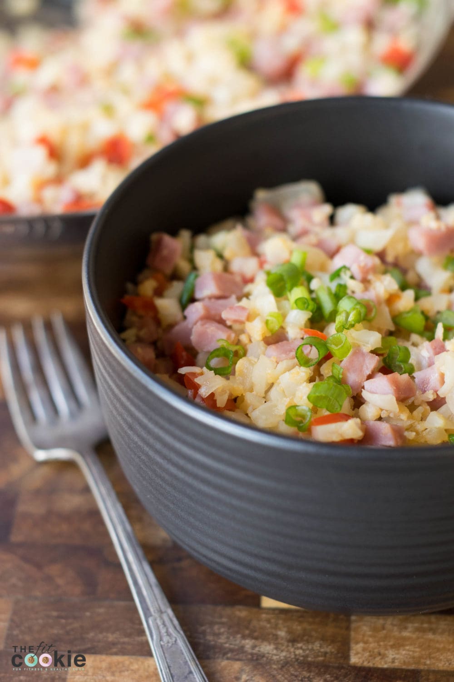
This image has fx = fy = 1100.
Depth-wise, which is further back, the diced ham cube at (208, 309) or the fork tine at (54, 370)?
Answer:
the fork tine
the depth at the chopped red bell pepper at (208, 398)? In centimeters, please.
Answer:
26.3 centimeters
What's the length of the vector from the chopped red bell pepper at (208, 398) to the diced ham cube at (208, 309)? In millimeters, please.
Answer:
32 millimeters
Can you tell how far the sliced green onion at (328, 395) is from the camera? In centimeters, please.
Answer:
25.7 centimeters
